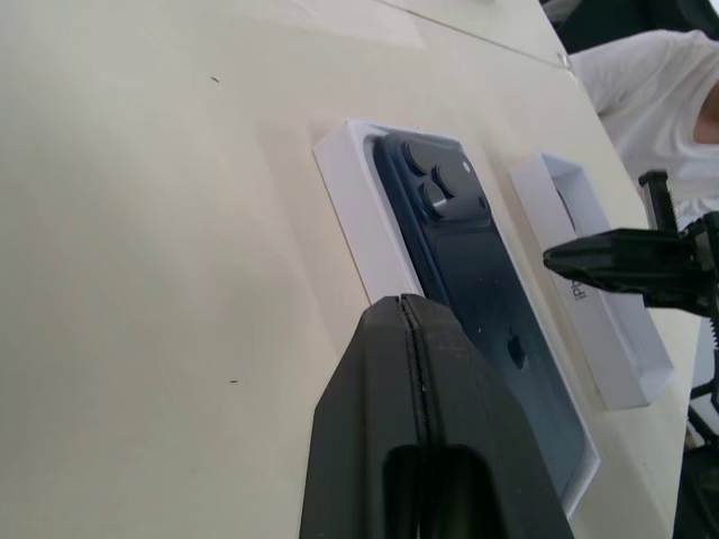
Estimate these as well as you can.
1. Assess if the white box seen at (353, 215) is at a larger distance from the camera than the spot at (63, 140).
Yes.
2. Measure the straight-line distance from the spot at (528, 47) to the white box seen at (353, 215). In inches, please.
19.1 in.
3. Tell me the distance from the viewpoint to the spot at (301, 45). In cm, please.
21.6 cm.
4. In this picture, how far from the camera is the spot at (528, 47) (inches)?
21.2 in.
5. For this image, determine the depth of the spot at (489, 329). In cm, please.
18.0 cm.
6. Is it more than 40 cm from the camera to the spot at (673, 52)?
Yes.
